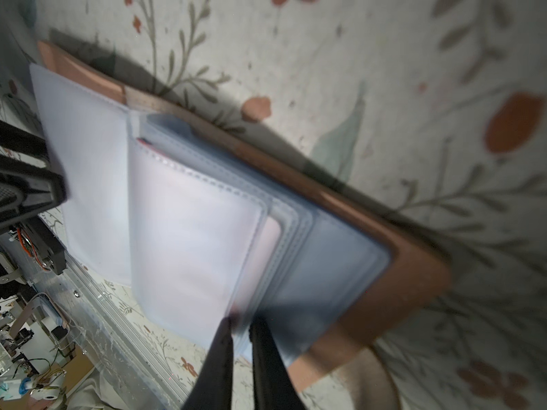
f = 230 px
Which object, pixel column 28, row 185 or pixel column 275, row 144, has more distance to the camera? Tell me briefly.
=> Pixel column 28, row 185 is farther.
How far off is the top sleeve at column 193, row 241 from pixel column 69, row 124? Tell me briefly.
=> The distance is about 6.9 cm.
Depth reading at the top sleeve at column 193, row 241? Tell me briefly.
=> About 7.8 cm.
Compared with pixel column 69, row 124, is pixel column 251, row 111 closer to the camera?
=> yes
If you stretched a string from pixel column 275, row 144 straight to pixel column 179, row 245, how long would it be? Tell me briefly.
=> They're about 4.9 cm apart.
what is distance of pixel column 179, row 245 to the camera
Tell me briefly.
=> Around 8.1 cm.
